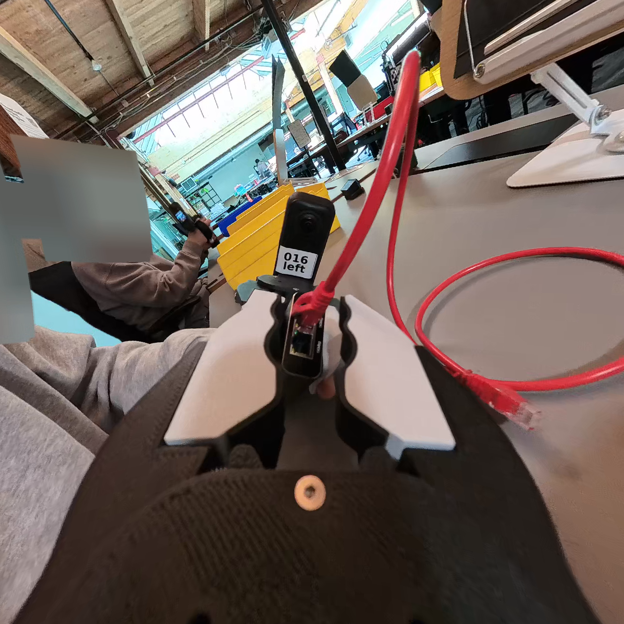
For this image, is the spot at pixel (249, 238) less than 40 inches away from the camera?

Yep.

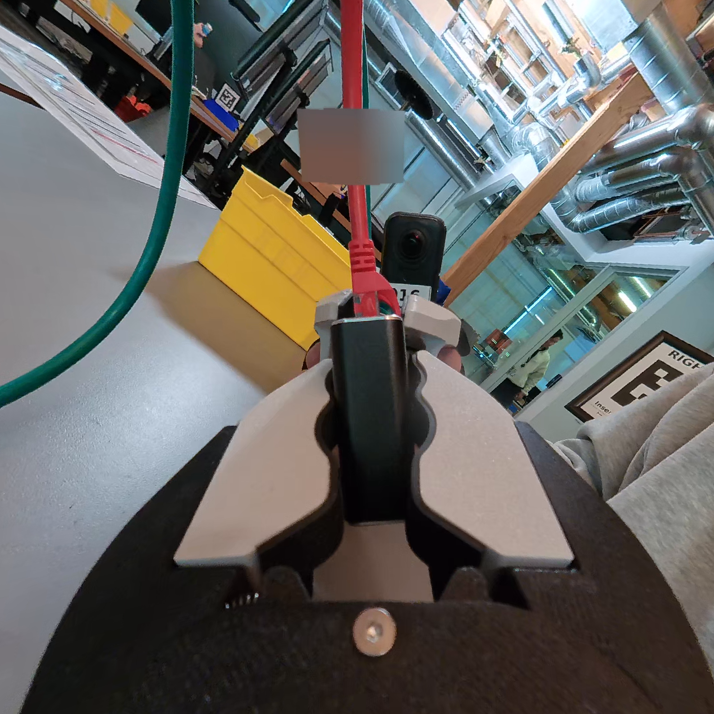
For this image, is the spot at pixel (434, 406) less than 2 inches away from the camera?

Nope.

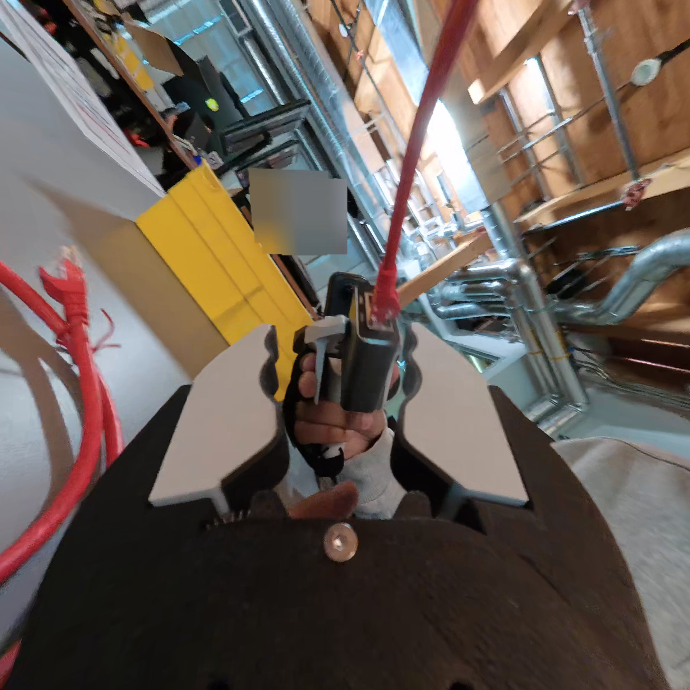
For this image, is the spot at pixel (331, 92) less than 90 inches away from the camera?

Nope.

